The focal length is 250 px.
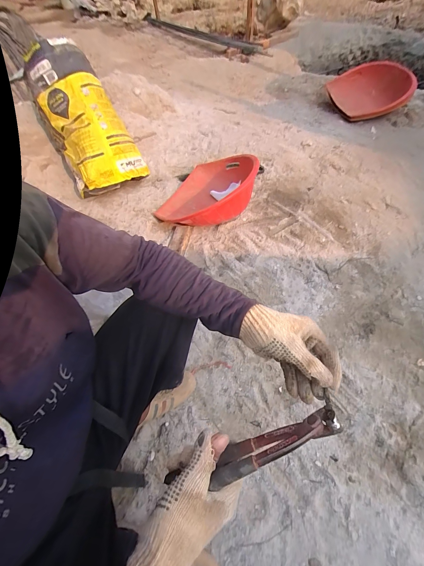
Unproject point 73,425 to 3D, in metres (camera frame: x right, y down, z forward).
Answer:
(-0.197, 0.203, 0.353)

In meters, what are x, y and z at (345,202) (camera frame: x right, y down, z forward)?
(0.584, -0.353, 1.089)

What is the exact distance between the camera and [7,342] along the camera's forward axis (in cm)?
23.9

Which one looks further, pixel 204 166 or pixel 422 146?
pixel 422 146

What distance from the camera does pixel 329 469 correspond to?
0.577 metres

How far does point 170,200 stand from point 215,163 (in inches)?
11.80

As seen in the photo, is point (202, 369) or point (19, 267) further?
point (202, 369)

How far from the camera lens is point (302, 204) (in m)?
1.088

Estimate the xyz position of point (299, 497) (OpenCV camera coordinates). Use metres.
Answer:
(0.194, 0.475, 0.550)

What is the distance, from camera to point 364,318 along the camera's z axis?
0.792m

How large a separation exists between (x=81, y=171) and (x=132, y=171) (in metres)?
0.230

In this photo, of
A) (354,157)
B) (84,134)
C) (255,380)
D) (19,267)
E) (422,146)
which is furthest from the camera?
(422,146)

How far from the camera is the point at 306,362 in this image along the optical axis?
31.1 centimetres

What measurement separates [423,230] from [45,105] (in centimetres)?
177.2

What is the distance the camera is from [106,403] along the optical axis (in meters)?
0.442

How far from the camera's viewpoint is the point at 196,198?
1.179 m

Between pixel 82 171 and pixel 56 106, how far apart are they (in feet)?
1.083

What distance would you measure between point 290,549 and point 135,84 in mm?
2341

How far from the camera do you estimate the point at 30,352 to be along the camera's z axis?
259 millimetres

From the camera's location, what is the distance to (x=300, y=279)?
89.0 cm

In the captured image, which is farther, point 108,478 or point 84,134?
point 84,134

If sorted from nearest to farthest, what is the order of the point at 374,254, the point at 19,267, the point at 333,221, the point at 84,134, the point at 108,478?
the point at 19,267 < the point at 108,478 < the point at 374,254 < the point at 333,221 < the point at 84,134

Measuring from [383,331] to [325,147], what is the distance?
108.3 centimetres
